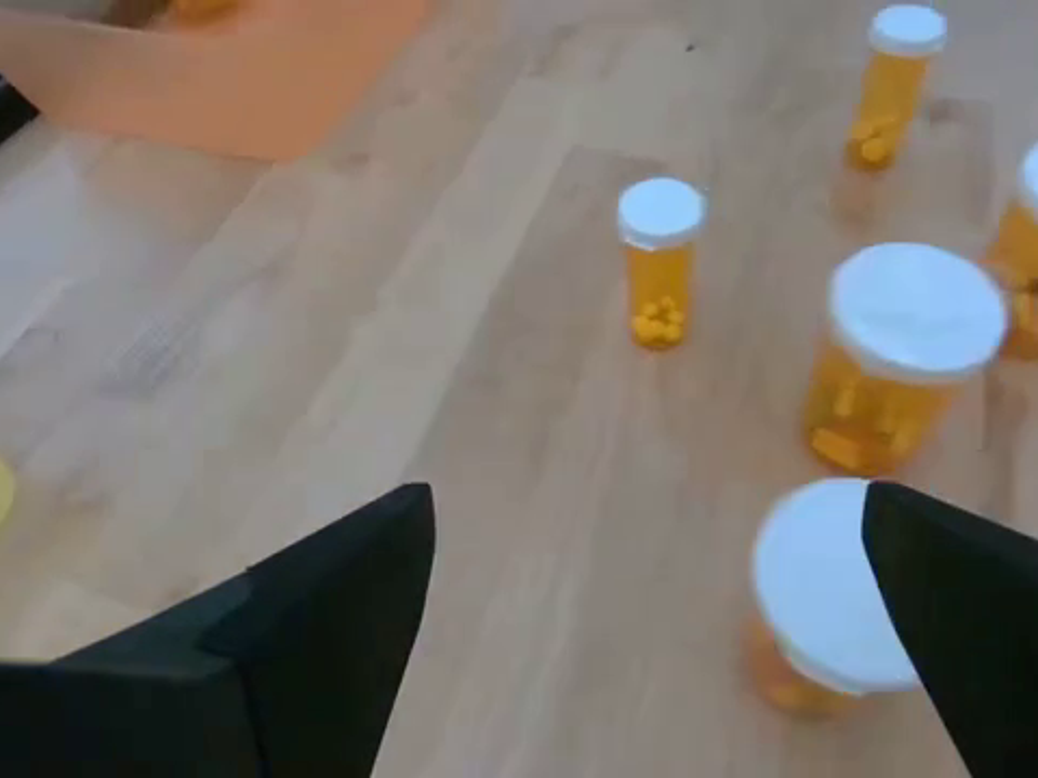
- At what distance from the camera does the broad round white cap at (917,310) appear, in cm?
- Approx. 18.3 cm
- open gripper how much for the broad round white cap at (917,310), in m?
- Approx. 0.044 m
